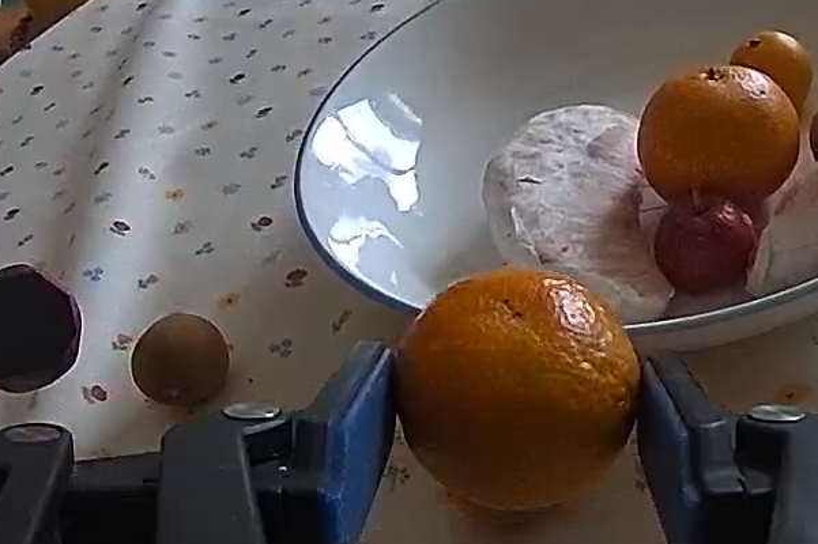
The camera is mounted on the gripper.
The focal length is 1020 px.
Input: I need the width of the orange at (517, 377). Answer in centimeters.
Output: about 3.2 centimeters
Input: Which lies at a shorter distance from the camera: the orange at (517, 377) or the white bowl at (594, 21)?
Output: the orange
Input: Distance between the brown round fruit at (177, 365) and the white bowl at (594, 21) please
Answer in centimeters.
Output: about 18.5 centimeters
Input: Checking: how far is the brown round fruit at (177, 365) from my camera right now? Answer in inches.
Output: about 10.2 inches
